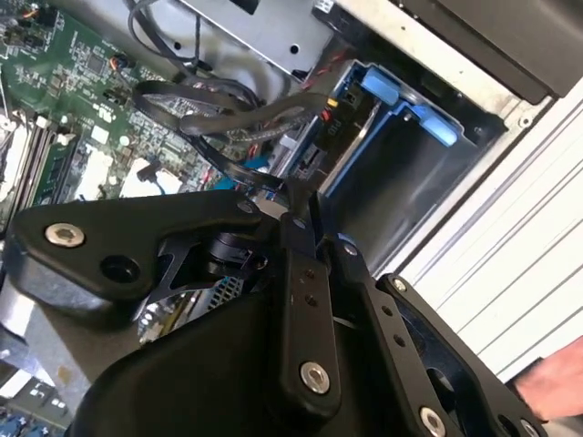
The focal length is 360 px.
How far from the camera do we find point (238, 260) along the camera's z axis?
11.0 cm

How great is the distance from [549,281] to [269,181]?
34.0 cm

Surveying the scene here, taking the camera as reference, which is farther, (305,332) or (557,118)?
(557,118)

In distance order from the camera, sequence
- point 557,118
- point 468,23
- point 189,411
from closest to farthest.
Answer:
point 189,411 < point 468,23 < point 557,118

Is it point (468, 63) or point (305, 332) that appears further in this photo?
point (468, 63)

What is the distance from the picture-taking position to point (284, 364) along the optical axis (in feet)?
0.213

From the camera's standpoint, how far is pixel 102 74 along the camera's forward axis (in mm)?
296

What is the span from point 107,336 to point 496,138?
15.5cm

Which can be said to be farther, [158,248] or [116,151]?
[116,151]

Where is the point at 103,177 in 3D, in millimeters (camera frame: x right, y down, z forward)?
(-173, -37, 332)

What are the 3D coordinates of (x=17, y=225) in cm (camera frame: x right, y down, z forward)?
(-5.1, 0.2, 6.7)

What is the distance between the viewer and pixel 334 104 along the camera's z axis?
6.15 inches

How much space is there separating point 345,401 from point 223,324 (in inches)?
1.15

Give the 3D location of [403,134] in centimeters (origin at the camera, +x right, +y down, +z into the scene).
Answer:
(8.4, -6.1, 26.6)

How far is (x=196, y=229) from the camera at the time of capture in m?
0.095

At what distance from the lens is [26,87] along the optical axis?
0.306 metres

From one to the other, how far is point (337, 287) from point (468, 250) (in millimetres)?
285

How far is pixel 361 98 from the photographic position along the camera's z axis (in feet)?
0.531

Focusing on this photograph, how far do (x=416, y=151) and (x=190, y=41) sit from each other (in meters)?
0.198

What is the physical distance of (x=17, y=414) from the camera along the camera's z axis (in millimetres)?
307

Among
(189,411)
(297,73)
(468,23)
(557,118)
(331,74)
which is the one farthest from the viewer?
(557,118)

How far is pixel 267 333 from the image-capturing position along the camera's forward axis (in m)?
0.079

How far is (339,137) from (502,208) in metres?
0.235
